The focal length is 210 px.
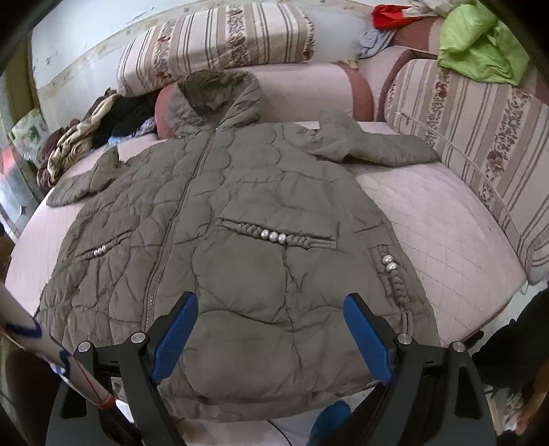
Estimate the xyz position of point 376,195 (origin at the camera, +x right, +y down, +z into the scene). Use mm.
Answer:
(183, -70, 329)

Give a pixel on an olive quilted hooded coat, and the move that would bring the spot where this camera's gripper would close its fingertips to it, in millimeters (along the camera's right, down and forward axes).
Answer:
(240, 213), offset (-38, -63, 119)

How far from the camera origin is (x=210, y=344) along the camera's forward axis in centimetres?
14.6

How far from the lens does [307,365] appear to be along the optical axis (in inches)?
5.52

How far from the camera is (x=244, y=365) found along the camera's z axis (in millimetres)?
137

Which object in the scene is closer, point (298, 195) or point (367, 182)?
point (298, 195)

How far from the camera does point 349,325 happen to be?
99mm

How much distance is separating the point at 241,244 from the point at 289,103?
0.603 metres

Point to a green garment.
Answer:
(480,45)

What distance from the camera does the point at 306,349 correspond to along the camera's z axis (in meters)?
0.149

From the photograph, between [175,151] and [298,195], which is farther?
[175,151]

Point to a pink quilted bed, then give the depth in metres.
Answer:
(429, 220), 0.282 metres

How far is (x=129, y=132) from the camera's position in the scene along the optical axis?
2.027 feet

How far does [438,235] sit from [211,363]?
348 mm

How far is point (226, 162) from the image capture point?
1.266 feet

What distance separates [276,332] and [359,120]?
2.585 feet

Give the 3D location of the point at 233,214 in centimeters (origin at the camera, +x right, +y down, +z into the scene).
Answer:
(-4.5, -2.4, 24.8)

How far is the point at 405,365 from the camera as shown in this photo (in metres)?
0.051

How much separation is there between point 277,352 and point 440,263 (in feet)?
0.819
